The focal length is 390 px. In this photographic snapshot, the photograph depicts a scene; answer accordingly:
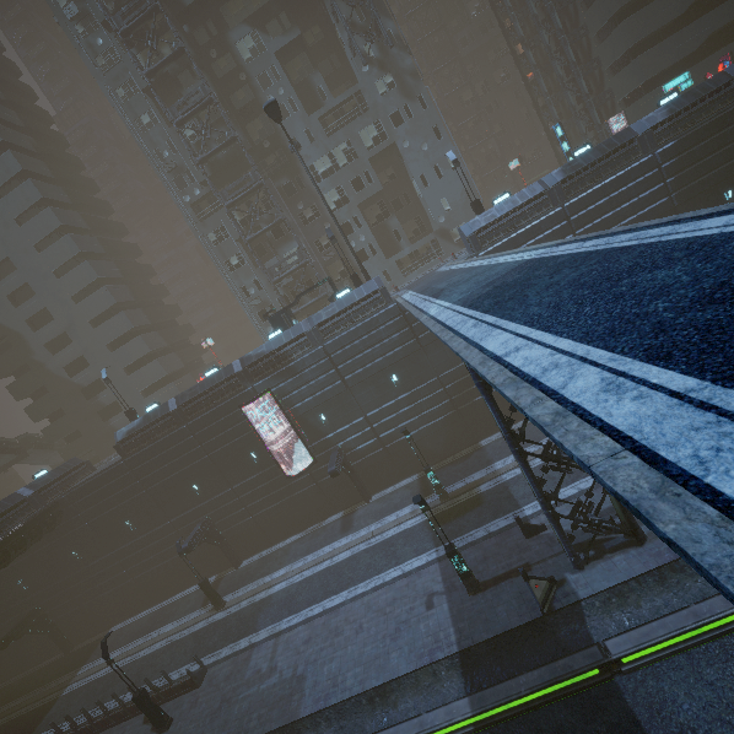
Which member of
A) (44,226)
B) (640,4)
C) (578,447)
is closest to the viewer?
(578,447)

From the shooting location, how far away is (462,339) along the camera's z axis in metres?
7.84

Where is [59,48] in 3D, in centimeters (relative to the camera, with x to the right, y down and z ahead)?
(-5213, -5390, 6682)

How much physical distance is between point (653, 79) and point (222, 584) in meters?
55.6

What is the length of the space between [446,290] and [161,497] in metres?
27.6

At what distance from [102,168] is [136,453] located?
59669mm

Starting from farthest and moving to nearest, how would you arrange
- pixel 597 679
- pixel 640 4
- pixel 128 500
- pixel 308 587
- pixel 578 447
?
1. pixel 640 4
2. pixel 128 500
3. pixel 308 587
4. pixel 597 679
5. pixel 578 447

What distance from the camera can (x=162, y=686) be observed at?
21.1 metres

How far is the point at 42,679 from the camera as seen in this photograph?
31.3m

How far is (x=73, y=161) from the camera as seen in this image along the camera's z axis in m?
47.7

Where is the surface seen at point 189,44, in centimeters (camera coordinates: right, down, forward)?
(-1563, -2834, 3492)

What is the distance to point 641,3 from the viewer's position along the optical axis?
34047 millimetres

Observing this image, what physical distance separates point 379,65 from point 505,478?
37136 millimetres

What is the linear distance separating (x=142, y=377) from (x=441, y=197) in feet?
121

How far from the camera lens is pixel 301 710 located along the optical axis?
16512mm

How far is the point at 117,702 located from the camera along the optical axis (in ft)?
77.1

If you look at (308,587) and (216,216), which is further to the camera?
(216,216)

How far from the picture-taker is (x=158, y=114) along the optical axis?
123 ft

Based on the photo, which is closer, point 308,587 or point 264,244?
point 308,587

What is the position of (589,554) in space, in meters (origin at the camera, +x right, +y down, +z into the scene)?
(9.18, 7.73, 16.19)

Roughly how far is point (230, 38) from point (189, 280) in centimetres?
4134

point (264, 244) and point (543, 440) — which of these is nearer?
point (543, 440)

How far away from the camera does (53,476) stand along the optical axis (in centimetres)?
3115
